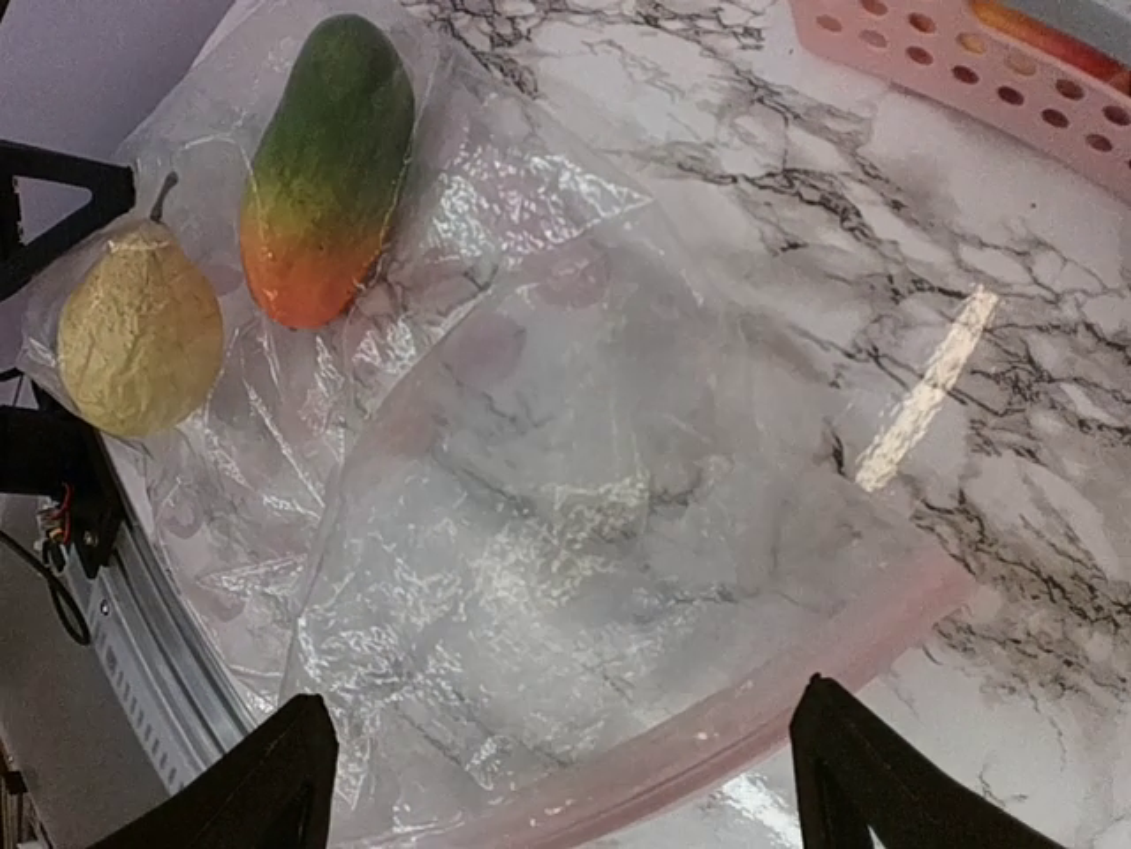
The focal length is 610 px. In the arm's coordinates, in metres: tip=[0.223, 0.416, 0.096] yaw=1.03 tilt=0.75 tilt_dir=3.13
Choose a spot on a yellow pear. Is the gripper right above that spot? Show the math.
Yellow pear: at (138, 336)
Going straight down, the gripper lands at: (684, 636)
Offset right in the picture ≈ -0.177 m
Offset up in the picture ≈ 0.099 m
Picture right, in the arm's axes = (cos(yaw), sin(yaw)) = (cos(1.03), sin(1.03)) = (0.515, 0.857)
Picture up, in the arm's axes = (-sin(yaw), cos(yaw)) = (-0.857, 0.515)
Move = offset right × picture right + offset up × picture up = -0.177 × (0.515, 0.857) + 0.099 × (-0.857, 0.515) = (-0.176, -0.101) m
New position = tip + move = (0.223, 0.416) + (-0.176, -0.101) = (0.047, 0.315) m
Length of the move = √((-0.176)² + (-0.101)²) = 0.203 m
Lined up (within 0.02 m)? 0.203 ≥ 0.02, so no
